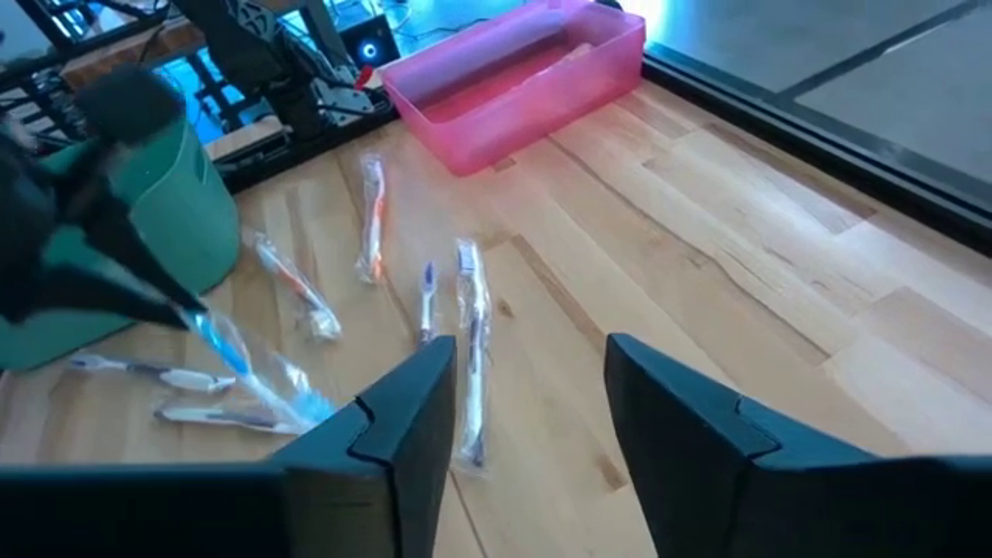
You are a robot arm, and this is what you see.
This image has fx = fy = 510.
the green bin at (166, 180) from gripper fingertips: 43.2 centimetres
